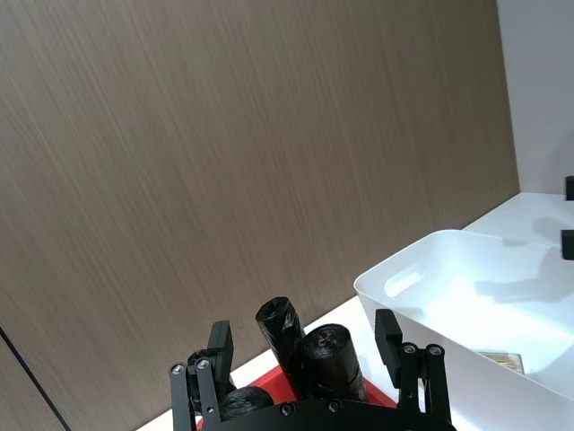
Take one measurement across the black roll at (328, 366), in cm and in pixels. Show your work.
Real size: about 4.8 cm
Opposite edges: (304, 372), (357, 360)
Apparent size = sqrt((357 - 304)^2 + (372 - 360)^2) = 54 px
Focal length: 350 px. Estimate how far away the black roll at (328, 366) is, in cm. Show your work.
Distance = focal length * real size / apparent size = 350 * 4.8 / 54 = 31.1 cm
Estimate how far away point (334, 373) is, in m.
0.297
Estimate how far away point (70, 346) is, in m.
0.461
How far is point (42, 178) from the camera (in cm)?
43.0
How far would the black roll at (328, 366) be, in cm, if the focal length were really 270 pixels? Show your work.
Distance = focal length * real size / apparent size = 270 * 4.8 / 54 = 24.0 cm
